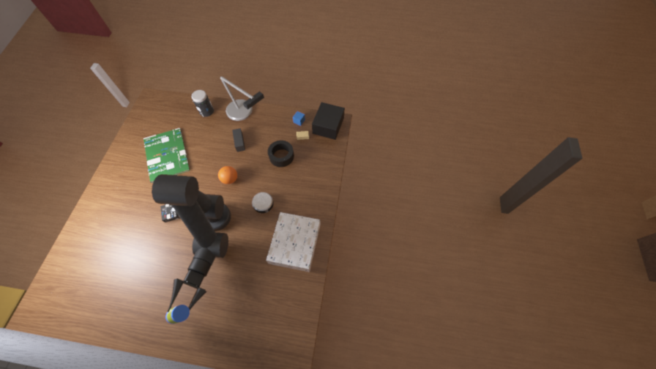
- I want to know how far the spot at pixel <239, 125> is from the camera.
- 152 centimeters
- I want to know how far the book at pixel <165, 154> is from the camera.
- 143 centimeters
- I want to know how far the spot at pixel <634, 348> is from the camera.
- 166 centimeters
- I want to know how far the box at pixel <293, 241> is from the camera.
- 120 centimeters
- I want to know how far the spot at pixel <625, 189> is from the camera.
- 209 centimeters
